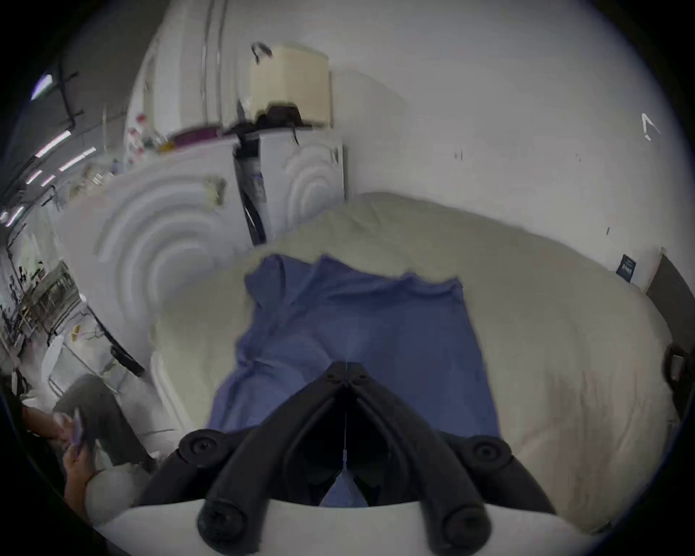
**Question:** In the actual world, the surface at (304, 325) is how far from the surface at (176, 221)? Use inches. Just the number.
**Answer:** 17.3

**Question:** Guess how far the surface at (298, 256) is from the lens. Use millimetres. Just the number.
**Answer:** 507

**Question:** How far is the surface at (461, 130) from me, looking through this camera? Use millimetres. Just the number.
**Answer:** 716

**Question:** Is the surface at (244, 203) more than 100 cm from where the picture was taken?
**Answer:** no

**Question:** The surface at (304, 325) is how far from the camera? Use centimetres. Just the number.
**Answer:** 32.4

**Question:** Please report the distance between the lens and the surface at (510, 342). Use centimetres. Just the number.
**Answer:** 27.3

